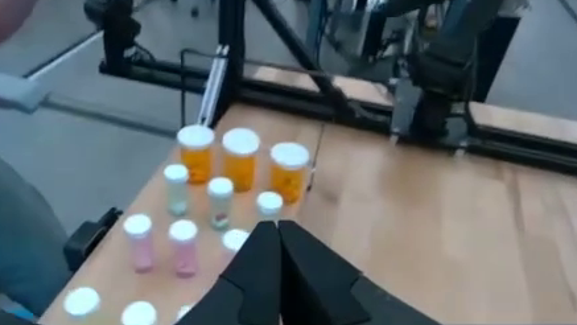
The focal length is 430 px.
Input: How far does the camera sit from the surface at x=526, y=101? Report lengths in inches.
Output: Around 111.1 inches.
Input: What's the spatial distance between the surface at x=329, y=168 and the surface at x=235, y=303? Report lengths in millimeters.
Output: Looks like 624 millimeters.
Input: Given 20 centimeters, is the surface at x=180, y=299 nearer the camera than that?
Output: no
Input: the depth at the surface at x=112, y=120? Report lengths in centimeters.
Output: The depth is 219.4 centimeters.
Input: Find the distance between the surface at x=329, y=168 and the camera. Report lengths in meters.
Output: 0.684 meters.
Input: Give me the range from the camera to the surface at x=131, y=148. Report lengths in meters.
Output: 2.010 meters.
